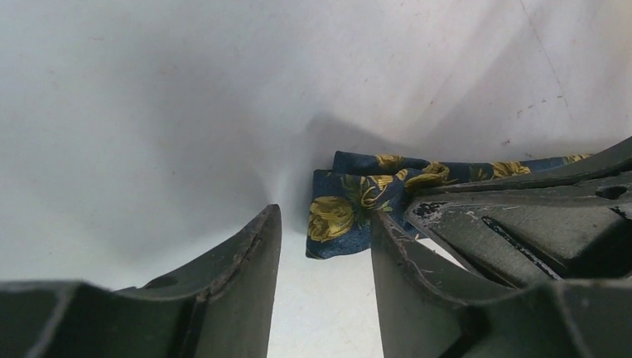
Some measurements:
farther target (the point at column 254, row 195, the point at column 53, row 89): The point at column 254, row 195
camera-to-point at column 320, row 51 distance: 14.8 centimeters
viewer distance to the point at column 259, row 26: 13.4 centimeters
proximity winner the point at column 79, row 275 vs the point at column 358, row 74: The point at column 79, row 275
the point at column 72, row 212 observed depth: 12.0 centimeters
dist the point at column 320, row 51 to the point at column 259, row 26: 2.8 centimeters
